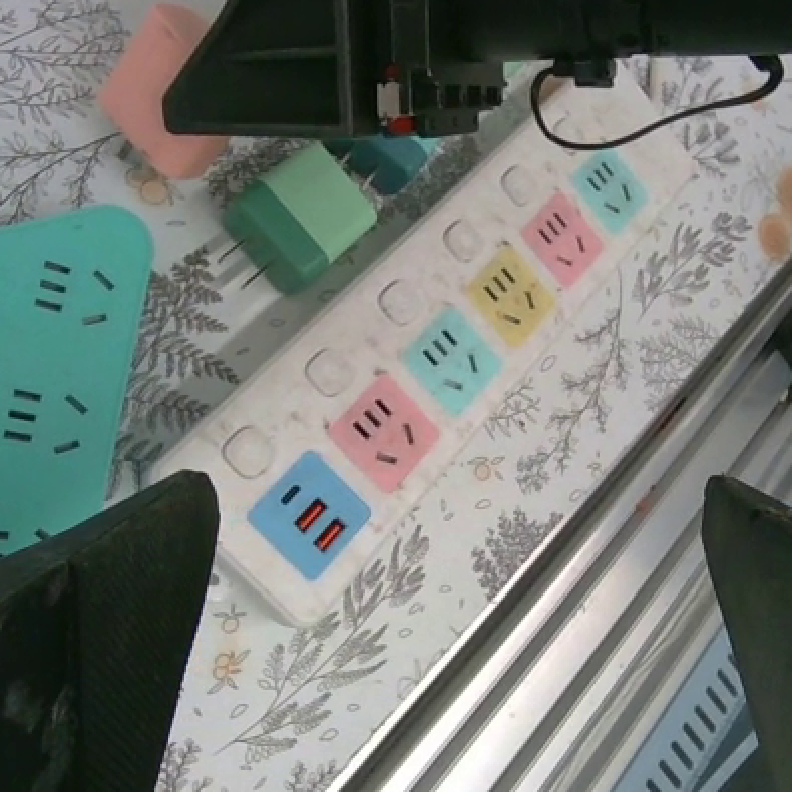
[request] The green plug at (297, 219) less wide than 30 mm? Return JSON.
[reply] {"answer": false}
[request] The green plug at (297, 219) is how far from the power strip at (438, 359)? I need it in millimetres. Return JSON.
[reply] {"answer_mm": 76}
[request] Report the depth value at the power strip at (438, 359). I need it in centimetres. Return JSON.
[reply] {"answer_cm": 31.2}
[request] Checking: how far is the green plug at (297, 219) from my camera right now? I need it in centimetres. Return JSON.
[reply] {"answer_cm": 29.6}
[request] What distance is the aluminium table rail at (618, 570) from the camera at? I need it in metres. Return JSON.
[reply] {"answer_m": 0.377}
